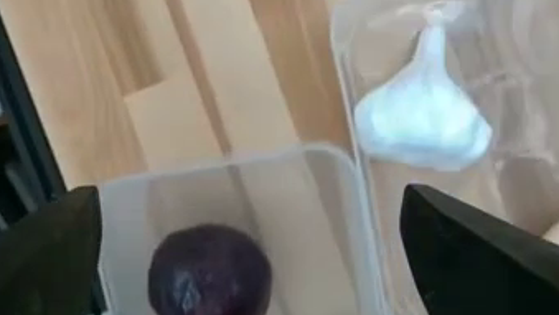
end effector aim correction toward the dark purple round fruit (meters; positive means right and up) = [-0.007, -0.108]
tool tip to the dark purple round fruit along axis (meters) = 0.128
